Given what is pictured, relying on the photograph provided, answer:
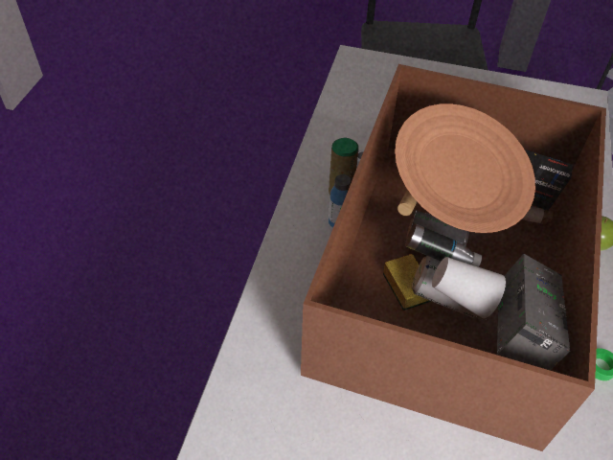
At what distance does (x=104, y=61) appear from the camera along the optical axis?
9.647ft

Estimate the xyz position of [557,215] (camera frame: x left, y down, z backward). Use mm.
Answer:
(-519, -31, -1307)

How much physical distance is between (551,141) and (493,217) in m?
0.28

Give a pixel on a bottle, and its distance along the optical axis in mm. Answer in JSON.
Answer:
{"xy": [440, 246], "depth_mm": 1054}

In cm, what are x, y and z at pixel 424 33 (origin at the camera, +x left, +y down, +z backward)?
(-43.7, -72.7, -234.1)

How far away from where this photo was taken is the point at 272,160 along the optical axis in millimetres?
2550

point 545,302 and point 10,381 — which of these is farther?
point 10,381

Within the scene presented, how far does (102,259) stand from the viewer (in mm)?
2216

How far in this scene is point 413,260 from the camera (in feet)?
3.85

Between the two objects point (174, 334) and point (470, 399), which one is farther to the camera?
point (174, 334)

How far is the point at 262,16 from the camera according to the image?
10.532 ft

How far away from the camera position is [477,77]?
5.258 feet

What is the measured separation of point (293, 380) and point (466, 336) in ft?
1.04

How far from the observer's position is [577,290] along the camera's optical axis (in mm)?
1011

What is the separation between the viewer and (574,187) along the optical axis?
1244 millimetres

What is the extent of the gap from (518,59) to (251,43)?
4.127 ft

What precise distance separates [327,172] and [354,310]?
358mm

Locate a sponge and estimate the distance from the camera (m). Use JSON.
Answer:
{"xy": [402, 281], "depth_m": 1.144}

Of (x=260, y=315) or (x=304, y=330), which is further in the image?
(x=260, y=315)
